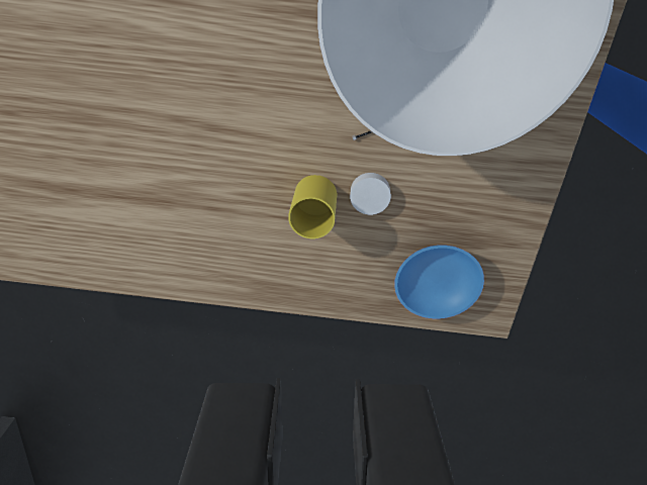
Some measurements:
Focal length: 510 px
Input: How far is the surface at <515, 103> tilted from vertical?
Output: About 26°.
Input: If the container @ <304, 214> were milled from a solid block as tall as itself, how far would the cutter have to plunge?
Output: About 1.9 inches.
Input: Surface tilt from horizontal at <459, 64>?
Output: About 41°.
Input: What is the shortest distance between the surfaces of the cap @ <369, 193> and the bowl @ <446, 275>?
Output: About 2.3 inches.
